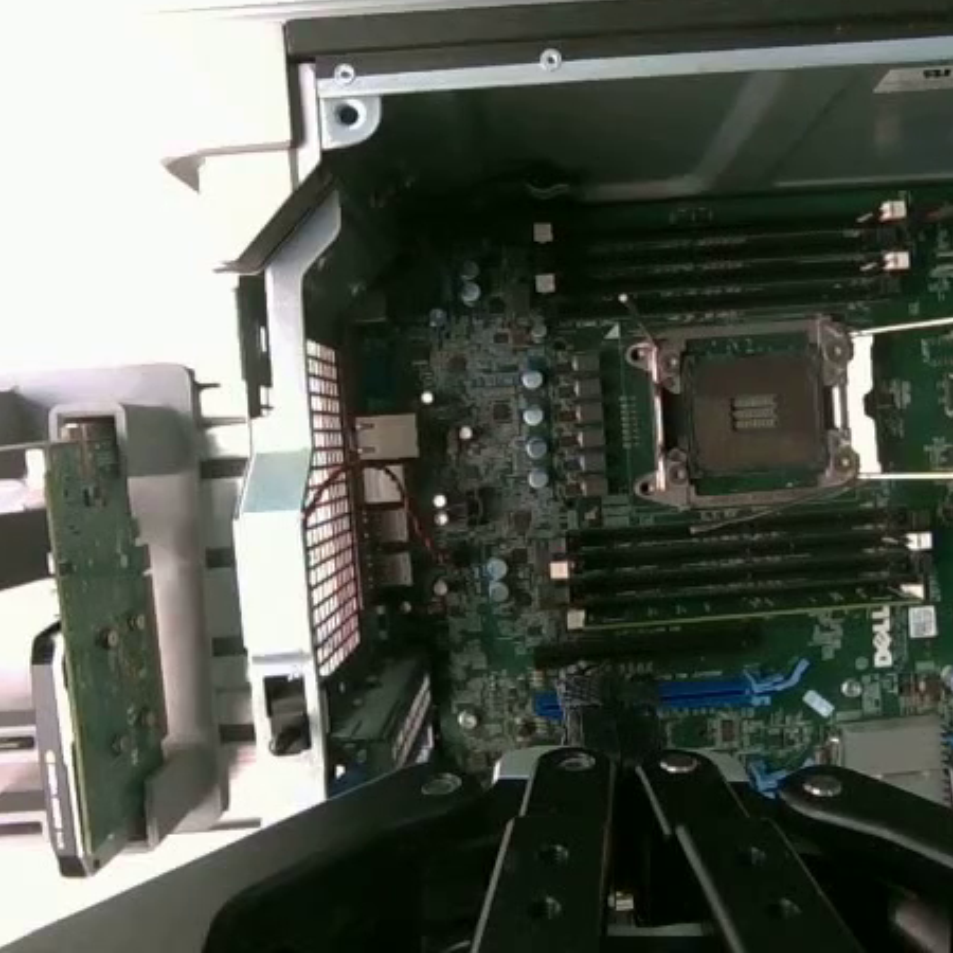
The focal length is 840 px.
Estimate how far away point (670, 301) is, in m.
0.35
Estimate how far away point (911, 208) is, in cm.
34.1
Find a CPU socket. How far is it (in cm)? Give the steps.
Location: (746, 397)
Opposite edges: (653, 420), (843, 408)
Size in the image = sqrt((843 - 653)^2 + (420 - 408)^2) = 190 px
Actual size ≈ 8.0 cm
Distance = focal length * actual size / size in the image = 840 * 8.0 / 190 = 35.4 cm
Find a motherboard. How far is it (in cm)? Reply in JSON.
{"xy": [723, 477], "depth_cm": 35.3}
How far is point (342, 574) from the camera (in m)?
0.30
